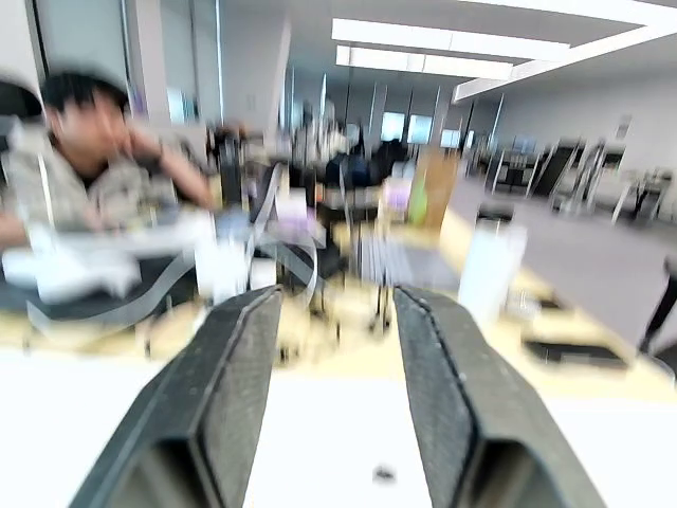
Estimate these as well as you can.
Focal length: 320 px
**0.04 m: is the spot at (x=195, y=344) farther than that from the camera?
A: Yes B: No**
A

**Looking at this photo, what's the depth of the spot at (x=446, y=380)?
A: 0.06 m B: 0.09 m**
A

**The spot at (x=99, y=356) and the spot at (x=195, y=344): distance?
A: 0.25 m B: 0.46 m**
B

**distance the spot at (x=129, y=314) and the spot at (x=446, y=380)
A: 2.19 m B: 1.07 m C: 0.53 m D: 4.45 m**
C

**Which has the larger depth value, the spot at (x=582, y=322) or the spot at (x=162, y=351)?
A: the spot at (x=162, y=351) B: the spot at (x=582, y=322)**
B

**Is the separation between the spot at (x=99, y=356) and the camera under 0.9 m?
A: Yes B: No**
A

**Camera-to-spot at (x=129, y=314) range?
A: 0.23 m B: 0.47 m**
B

